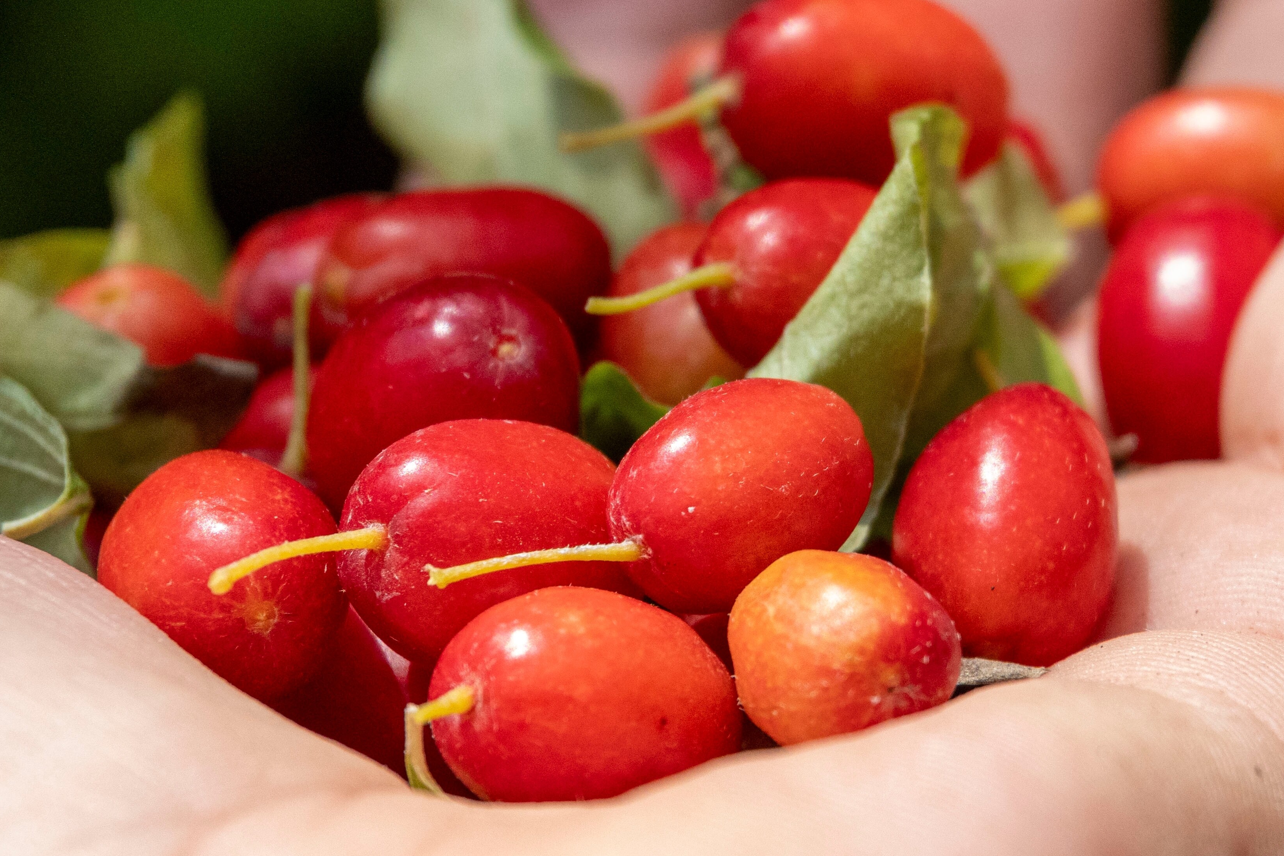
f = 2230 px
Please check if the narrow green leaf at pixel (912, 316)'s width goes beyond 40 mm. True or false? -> false
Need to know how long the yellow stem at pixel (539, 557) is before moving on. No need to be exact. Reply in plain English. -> It's about 12 mm long.
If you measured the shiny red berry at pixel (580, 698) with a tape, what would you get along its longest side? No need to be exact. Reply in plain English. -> It comes to about 15 mm.
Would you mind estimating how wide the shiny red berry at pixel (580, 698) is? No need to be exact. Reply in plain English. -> About 10 mm across.
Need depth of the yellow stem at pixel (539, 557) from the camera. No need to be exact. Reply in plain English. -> 118 mm or so.
